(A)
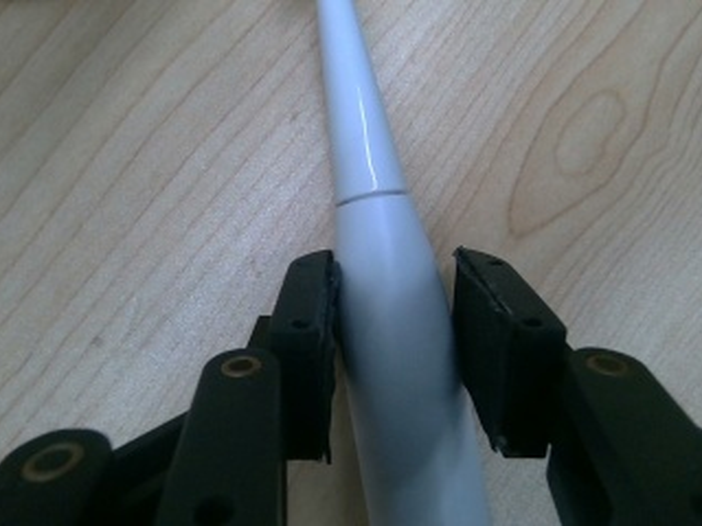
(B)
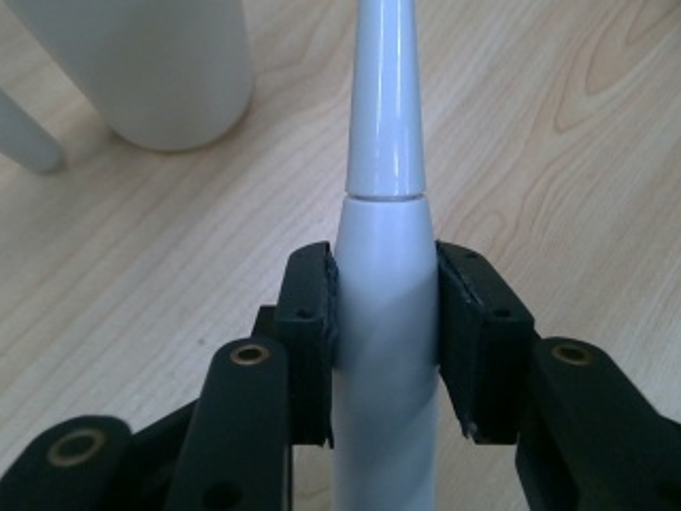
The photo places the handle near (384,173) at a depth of 89 millimetres.
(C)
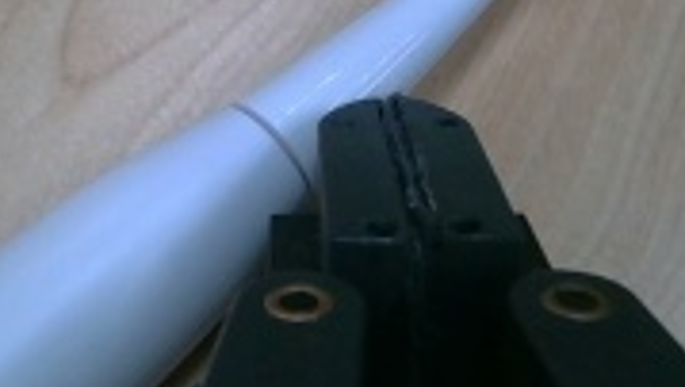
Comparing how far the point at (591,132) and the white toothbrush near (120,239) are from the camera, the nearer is the white toothbrush near (120,239).
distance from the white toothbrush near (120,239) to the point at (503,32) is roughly 72 millimetres
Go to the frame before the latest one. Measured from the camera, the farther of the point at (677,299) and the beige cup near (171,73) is the point at (677,299).
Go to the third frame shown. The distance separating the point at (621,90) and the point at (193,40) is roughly 66 millimetres.
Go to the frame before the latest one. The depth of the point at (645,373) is 191 millimetres.
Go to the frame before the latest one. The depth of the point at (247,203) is 201 millimetres.
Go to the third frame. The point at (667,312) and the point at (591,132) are 28 millimetres apart.
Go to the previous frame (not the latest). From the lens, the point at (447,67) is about 228 millimetres away.
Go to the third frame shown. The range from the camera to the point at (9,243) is 101 millimetres.
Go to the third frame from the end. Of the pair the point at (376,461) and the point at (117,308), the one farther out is the point at (117,308).
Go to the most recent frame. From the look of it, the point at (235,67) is 121 millimetres from the camera.
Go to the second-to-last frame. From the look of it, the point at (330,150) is 211 millimetres from the camera.
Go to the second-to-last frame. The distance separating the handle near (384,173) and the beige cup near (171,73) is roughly 106 millimetres.
